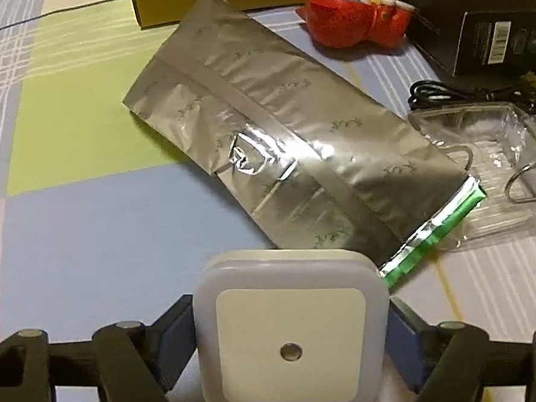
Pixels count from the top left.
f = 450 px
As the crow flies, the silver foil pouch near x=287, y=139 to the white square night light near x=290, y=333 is 8.5 cm.
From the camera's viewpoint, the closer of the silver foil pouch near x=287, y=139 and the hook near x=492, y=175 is the silver foil pouch.
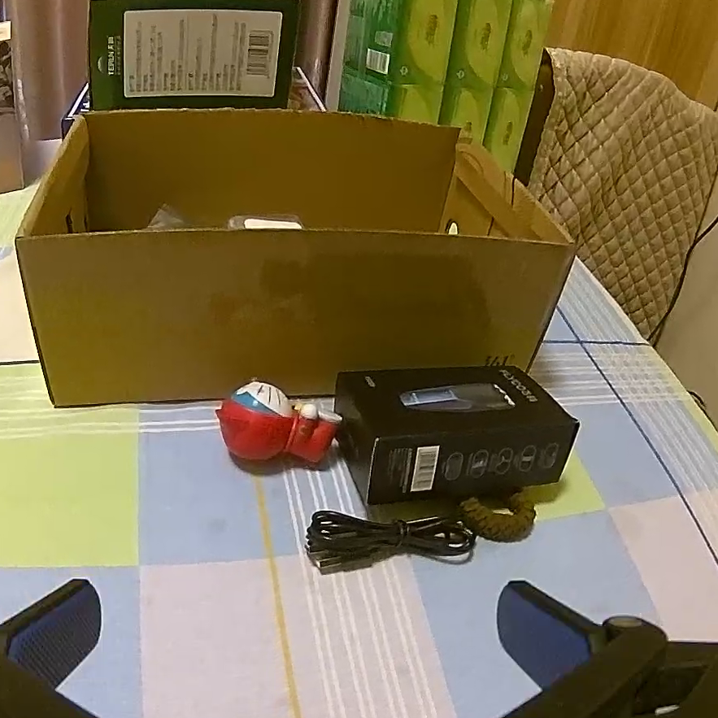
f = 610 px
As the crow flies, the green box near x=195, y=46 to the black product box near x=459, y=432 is 44.8 cm.
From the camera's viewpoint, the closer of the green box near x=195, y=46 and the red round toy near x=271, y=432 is the red round toy.
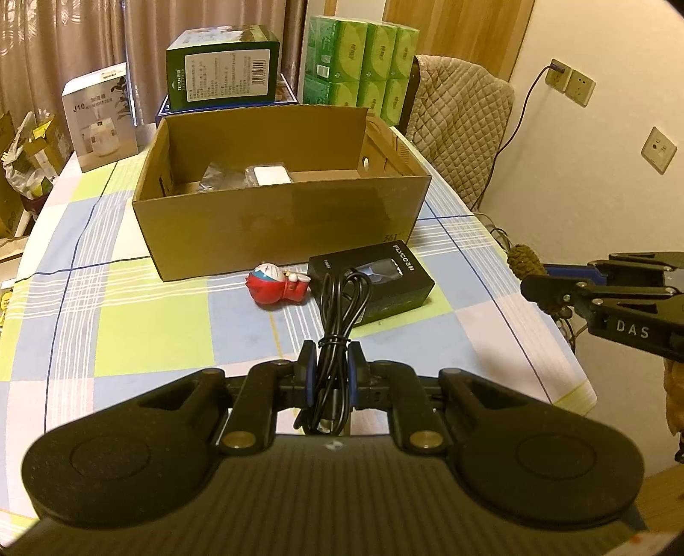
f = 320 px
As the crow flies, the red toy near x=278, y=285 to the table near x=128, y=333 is 18.8 cm.
